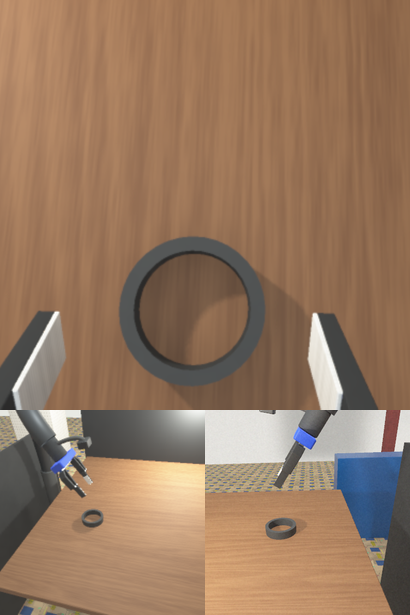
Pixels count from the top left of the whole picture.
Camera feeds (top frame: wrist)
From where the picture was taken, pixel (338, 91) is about 35.5 centimetres away.
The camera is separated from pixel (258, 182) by 34.2 centimetres.
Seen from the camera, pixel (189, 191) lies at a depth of 34.2 centimetres.
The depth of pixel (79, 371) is 31.9 centimetres.
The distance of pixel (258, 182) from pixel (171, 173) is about 6.5 centimetres.
